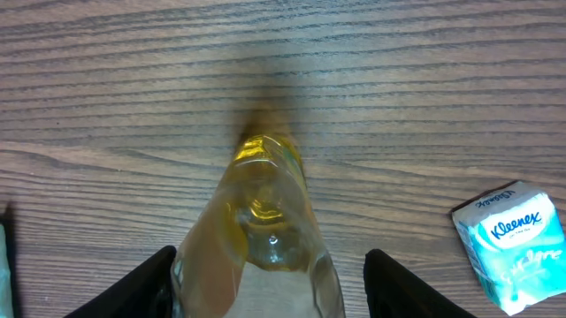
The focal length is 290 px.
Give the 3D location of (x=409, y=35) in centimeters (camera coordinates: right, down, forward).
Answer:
(7.9, -7.4, 17.3)

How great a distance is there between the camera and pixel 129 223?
0.199 metres

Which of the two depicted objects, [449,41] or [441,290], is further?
[441,290]

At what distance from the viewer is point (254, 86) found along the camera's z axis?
17.8 centimetres

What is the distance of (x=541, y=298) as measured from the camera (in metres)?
0.187

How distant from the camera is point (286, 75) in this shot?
0.177 m

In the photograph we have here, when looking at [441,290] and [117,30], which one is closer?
[117,30]

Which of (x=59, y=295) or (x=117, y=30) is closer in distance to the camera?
(x=117, y=30)

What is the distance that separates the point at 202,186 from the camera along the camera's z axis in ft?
0.635

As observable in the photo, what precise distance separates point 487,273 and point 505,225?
0.035 metres

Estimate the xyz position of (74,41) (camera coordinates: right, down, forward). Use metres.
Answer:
(-0.124, -0.070, 0.171)

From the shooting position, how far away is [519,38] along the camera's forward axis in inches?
6.83

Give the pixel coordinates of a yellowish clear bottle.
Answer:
(264,208)

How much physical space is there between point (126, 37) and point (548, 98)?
268mm

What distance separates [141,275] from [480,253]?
0.198m

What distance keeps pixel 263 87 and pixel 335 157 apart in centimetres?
6.5

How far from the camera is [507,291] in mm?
184

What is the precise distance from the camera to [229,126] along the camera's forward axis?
18.4 cm
